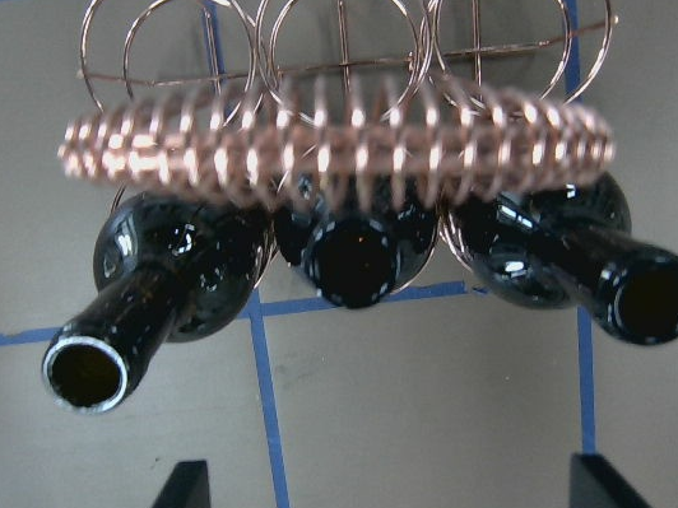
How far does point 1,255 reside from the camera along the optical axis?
0.430m

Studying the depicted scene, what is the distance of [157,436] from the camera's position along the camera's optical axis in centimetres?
45.7

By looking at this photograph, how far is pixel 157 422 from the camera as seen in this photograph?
0.454 metres

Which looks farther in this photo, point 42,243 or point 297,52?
point 42,243

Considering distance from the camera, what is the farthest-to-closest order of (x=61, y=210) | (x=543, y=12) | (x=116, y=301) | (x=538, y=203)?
(x=61, y=210) > (x=543, y=12) > (x=538, y=203) > (x=116, y=301)

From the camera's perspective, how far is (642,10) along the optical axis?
1.267 ft

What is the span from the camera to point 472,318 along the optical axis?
17.00 inches

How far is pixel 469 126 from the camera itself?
9.6 centimetres

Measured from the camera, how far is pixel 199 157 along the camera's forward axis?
0.095 m

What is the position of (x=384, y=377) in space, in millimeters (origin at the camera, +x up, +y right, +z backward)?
(-92, 34, -442)

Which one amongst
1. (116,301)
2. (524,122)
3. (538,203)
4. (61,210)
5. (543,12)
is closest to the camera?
(524,122)

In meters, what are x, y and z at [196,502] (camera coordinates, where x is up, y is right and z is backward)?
(-0.056, -0.032, -0.133)

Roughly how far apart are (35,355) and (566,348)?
0.395m

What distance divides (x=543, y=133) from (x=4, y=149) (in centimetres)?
41.9

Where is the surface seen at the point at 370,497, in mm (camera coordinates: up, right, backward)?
(-190, 24, -462)

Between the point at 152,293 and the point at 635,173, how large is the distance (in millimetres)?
347

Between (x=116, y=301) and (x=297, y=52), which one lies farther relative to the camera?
(x=297, y=52)

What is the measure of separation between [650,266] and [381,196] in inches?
3.85

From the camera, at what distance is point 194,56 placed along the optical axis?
39.9 centimetres

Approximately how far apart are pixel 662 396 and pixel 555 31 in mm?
277

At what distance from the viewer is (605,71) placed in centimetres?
39.5

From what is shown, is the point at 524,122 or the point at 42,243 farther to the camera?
the point at 42,243

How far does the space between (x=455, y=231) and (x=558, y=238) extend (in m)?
0.086
